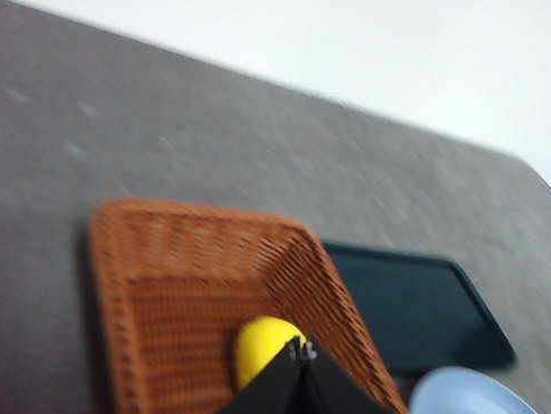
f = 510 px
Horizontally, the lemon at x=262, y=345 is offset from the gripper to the left.
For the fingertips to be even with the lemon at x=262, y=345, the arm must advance 0.186 meters.
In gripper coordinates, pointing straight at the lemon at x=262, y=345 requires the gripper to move down.
